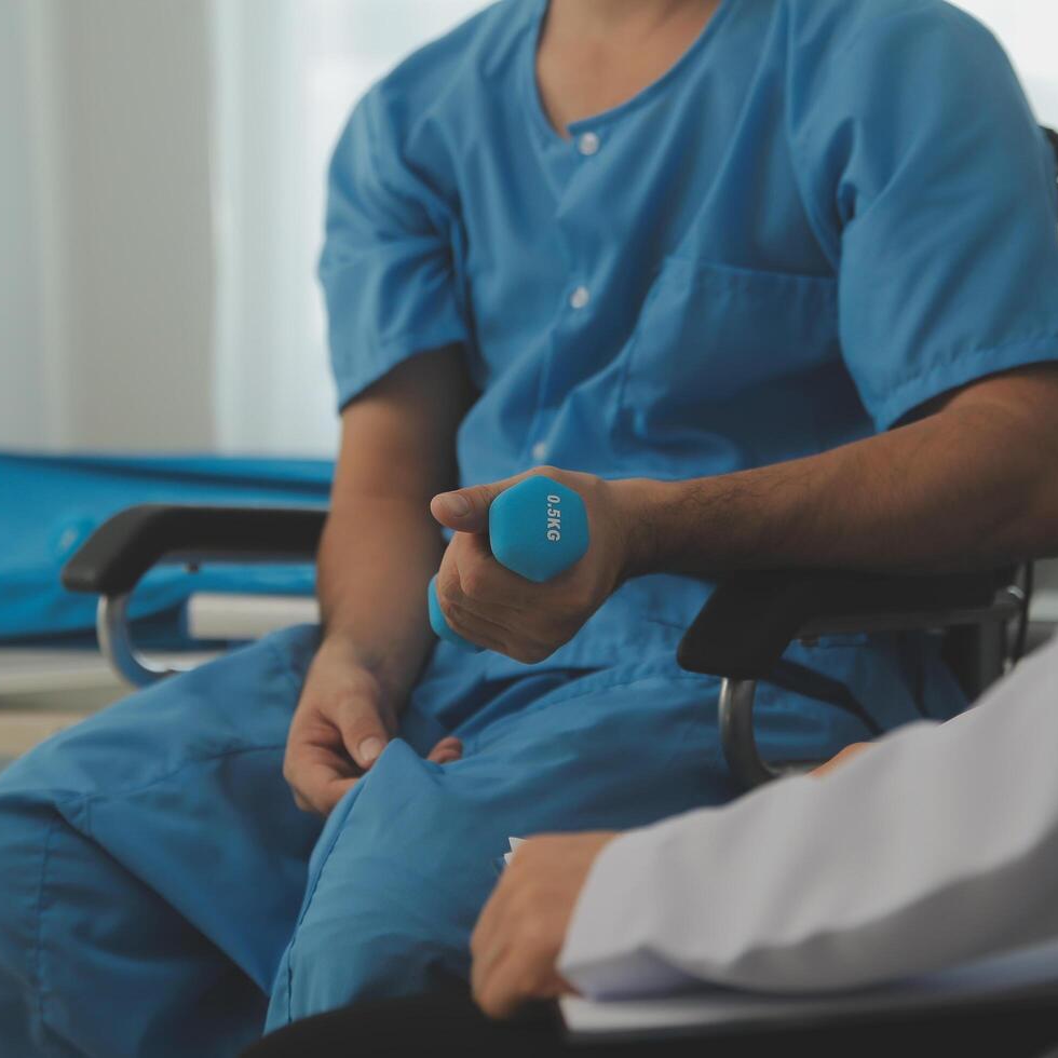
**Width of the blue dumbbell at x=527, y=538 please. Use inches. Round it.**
2 in

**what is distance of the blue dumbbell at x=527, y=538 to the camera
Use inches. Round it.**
45 in

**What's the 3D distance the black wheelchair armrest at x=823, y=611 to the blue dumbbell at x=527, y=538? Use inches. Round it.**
8 in

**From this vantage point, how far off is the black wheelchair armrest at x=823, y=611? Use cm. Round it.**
125 cm

